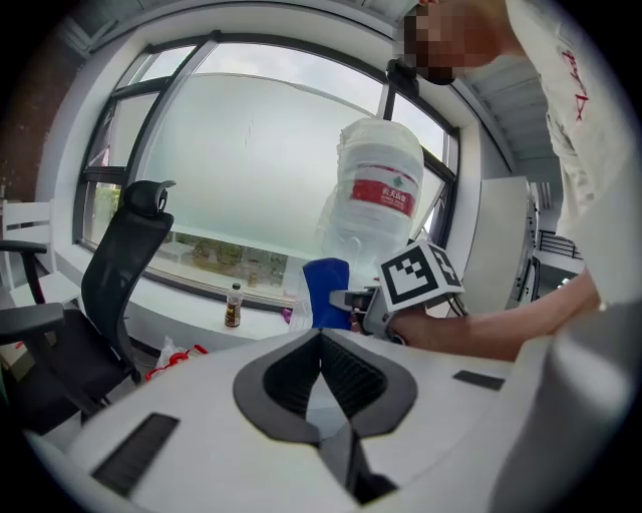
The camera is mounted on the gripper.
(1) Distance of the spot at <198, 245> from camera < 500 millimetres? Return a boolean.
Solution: False
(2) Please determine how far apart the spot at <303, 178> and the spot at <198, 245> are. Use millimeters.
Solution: 875
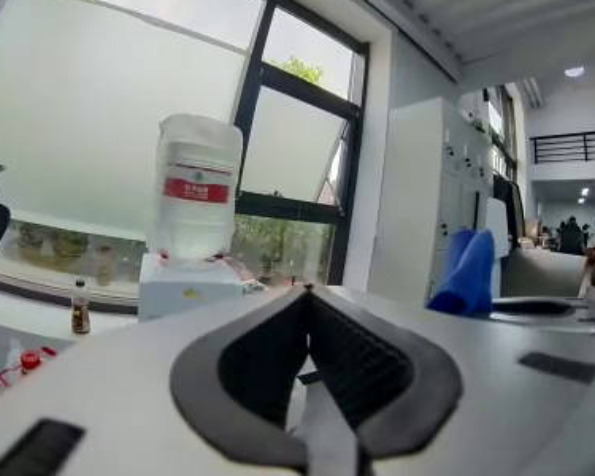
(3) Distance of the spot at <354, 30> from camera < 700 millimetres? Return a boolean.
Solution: False
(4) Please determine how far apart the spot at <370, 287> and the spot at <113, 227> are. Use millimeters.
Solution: 1546
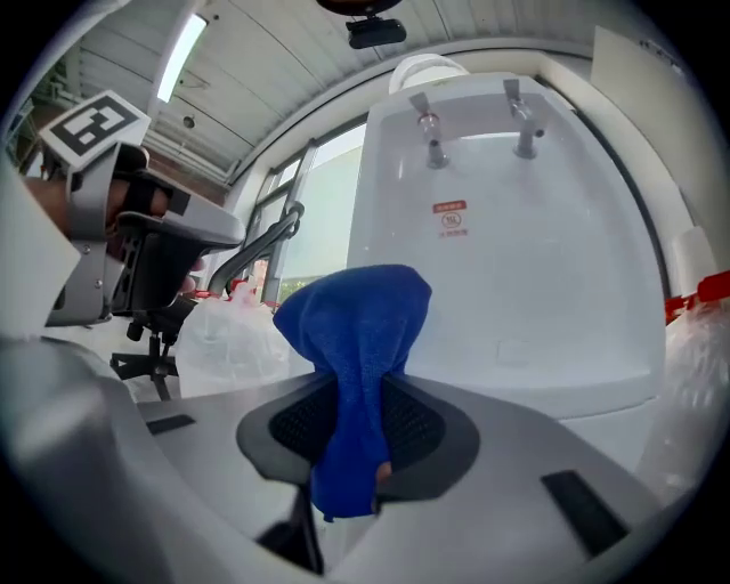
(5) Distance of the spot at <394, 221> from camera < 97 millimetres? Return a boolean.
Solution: False
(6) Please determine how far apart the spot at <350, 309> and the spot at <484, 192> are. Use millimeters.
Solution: 177
